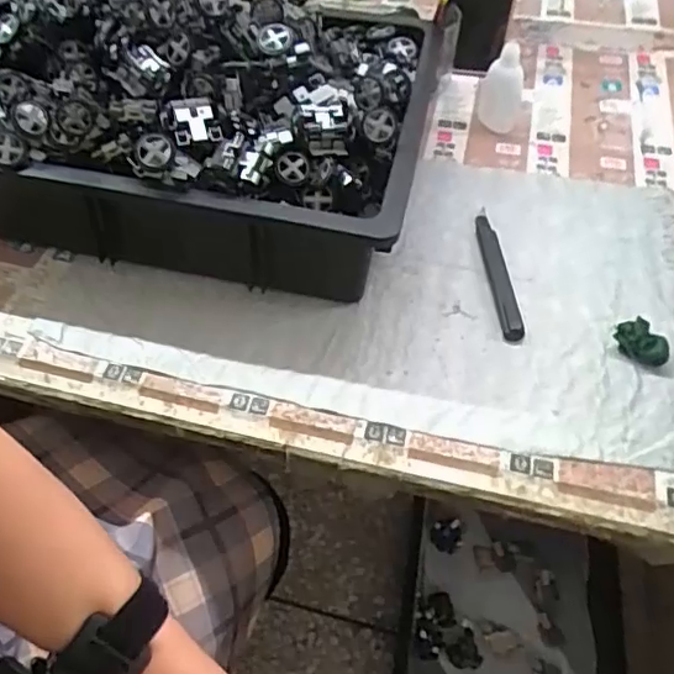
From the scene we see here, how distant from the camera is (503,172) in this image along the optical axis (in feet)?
2.200

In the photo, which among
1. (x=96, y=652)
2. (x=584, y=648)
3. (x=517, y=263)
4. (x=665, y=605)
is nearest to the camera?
(x=96, y=652)

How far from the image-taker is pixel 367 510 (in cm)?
119.3

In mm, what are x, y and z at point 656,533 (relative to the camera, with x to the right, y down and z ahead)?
(196, 122, 449)

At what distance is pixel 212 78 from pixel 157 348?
0.678 ft

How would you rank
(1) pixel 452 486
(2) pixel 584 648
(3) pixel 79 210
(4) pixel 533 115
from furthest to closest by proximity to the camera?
(2) pixel 584 648 → (4) pixel 533 115 → (3) pixel 79 210 → (1) pixel 452 486

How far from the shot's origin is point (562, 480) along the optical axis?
46.2 cm

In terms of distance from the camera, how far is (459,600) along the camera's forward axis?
42.47 inches

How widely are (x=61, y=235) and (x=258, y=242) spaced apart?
173 mm

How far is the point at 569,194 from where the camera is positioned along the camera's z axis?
0.648m

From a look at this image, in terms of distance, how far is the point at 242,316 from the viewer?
1.761 feet

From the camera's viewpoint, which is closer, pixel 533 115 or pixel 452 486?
pixel 452 486

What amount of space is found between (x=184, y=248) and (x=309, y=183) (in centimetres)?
10.5

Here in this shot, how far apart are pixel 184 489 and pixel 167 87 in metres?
0.309

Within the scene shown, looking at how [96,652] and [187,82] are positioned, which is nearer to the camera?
[96,652]

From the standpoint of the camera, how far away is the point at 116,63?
526 mm

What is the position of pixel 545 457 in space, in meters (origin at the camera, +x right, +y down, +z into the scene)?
(0.134, 0.079, 0.467)

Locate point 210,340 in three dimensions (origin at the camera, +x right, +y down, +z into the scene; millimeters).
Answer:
(-95, 2, 517)

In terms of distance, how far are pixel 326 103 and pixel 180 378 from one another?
0.238 meters

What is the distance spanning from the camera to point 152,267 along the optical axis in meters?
0.555

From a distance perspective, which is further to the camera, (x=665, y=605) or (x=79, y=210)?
(x=665, y=605)

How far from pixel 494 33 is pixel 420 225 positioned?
40.9 centimetres

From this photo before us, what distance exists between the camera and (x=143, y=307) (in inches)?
20.87
